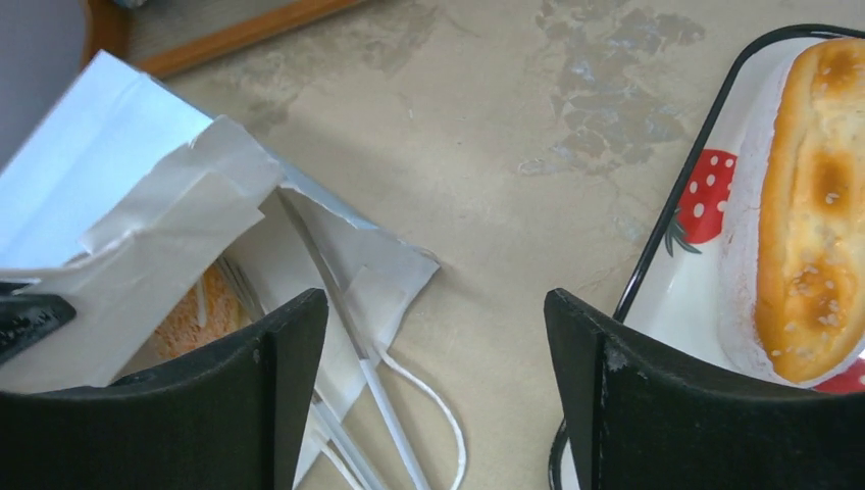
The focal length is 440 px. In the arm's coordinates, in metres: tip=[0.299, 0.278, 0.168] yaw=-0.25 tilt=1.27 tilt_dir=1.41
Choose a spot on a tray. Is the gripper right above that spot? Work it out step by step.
Tray: pixel (674, 271)
Going straight down, the gripper lands at: (506, 355)
Offset right in the image ≈ 0.109 m
Offset up in the image ≈ 0.047 m
Image right, in the arm's axes = (cos(yaw), sin(yaw)) = (cos(-0.25), sin(-0.25)) = (0.969, -0.247)
Image up, in the arm's axes = (-sin(yaw), cos(yaw)) = (0.247, 0.969)
Move = offset right × image right + offset up × image up = 0.109 × (0.969, -0.247) + 0.047 × (0.247, 0.969) = (0.117, 0.019) m
New position = tip + move = (0.299, 0.278) + (0.117, 0.019) = (0.416, 0.297) m
Length of the move = √(0.117² + 0.019²) = 0.119 m
Lined up (within 0.02 m)? 0.119 ≥ 0.02, so no
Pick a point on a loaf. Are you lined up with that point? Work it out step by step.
Loaf: pixel (794, 216)
Going straight down, the gripper lands at: (506, 355)
Offset right in the image ≈ 0.161 m
Offset up in the image ≈ 0.059 m
Image right, in the arm's axes = (cos(yaw), sin(yaw)) = (cos(-0.25), sin(-0.25)) = (0.969, -0.247)
Image up, in the arm's axes = (-sin(yaw), cos(yaw)) = (0.247, 0.969)
Move = offset right × image right + offset up × image up = 0.161 × (0.969, -0.247) + 0.059 × (0.247, 0.969) = (0.171, 0.017) m
New position = tip + move = (0.299, 0.278) + (0.171, 0.017) = (0.470, 0.295) m
Length of the move = √(0.171² + 0.017²) = 0.172 m
Lined up (within 0.02 m)? 0.172 ≥ 0.02, so no
